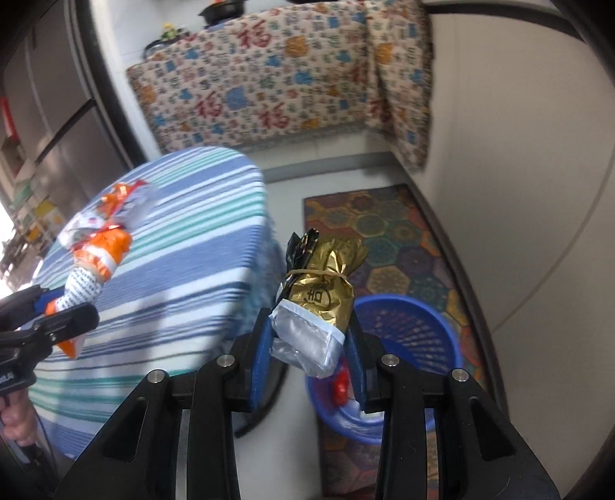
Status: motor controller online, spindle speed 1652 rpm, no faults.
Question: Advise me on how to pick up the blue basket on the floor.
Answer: Grip it by the rim and keep it level.

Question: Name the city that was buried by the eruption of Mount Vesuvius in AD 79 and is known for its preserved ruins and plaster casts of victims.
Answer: The city was Pompeii.

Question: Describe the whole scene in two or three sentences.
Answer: An indoor space has a table covered with a striped cloth on the left and a blue plastic basket on a mat with a colorful hexagon pattern. Behind them hangs a printed fabric with red Chinese characters. Black gripper jaws reach in from the bottom, and another gripper is visible at the left edge.

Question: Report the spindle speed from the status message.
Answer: 1652 rpm

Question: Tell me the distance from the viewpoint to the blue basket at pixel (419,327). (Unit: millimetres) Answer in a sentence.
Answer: The camera depth at the blue basket at pixel (419,327) is 393 mm.

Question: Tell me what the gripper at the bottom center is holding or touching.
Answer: It is holding a crumpled gold and silver foil packet.

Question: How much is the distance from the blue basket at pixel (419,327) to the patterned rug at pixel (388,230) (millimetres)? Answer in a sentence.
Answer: Measured point to point, the blue basket at pixel (419,327) and the patterned rug at pixel (388,230) are 474 mm apart.

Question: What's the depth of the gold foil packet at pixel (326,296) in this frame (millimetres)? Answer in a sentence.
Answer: The camera is separated from the gold foil packet at pixel (326,296) by 103 mm.

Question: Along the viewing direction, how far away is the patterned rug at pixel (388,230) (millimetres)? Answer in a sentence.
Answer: Looking through the camera, the patterned rug at pixel (388,230) is about 806 mm away.

